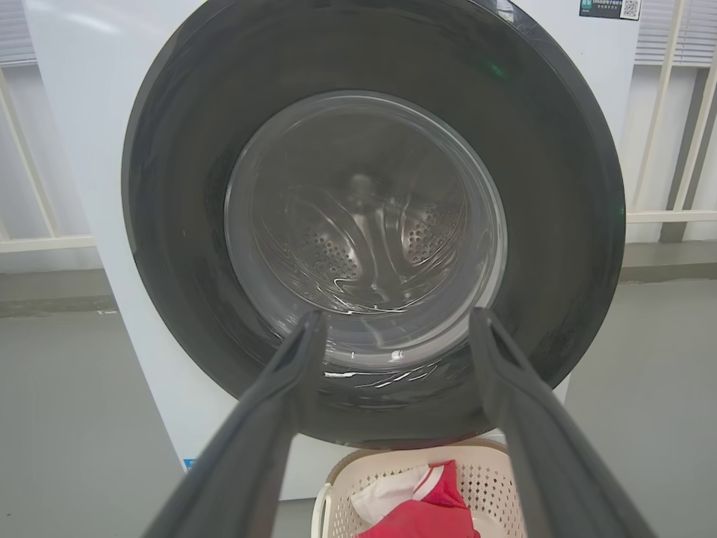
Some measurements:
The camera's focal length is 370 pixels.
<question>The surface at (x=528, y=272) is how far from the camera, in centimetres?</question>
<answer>About 36.6cm.</answer>
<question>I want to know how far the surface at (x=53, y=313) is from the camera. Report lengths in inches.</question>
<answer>About 53.7in.</answer>
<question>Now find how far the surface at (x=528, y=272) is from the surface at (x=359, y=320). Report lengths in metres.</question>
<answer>About 0.228m.</answer>
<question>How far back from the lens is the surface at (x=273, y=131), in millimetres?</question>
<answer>About 372mm.</answer>
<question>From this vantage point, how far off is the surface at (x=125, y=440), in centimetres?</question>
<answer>About 80.1cm.</answer>
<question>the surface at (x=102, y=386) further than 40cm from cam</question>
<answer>Yes.</answer>
